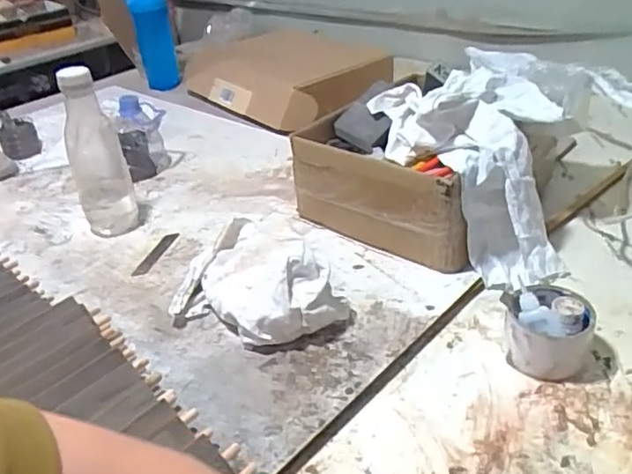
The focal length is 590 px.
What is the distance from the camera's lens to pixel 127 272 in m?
0.788

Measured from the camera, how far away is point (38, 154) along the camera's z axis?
1174 millimetres

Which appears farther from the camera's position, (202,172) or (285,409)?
(202,172)

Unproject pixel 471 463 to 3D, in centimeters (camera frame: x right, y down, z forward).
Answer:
(13.4, 19.5, 51.2)

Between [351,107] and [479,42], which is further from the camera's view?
[479,42]

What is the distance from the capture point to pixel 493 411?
555 millimetres

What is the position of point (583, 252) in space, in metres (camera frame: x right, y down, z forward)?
(0.337, 0.019, 0.751)

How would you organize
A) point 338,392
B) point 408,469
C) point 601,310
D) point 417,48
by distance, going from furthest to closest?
point 417,48
point 601,310
point 338,392
point 408,469

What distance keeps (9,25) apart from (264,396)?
8.023 feet

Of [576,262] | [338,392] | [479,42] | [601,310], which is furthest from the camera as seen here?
[479,42]

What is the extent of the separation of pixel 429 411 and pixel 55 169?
34.32 inches

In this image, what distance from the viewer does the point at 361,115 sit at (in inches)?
32.78

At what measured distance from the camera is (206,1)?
240.6 centimetres

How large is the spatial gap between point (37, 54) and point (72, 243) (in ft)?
6.026

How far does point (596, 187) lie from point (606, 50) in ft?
1.411

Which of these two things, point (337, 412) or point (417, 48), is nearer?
point (337, 412)

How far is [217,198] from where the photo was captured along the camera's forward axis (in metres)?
0.951

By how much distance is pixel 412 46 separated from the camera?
1.542m

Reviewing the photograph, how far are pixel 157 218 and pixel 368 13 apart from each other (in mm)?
889

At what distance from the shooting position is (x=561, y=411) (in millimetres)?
551

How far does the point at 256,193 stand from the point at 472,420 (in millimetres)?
534

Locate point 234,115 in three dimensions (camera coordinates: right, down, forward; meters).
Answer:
(-0.179, -0.265, 1.297)

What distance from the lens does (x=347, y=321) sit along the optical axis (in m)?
0.653
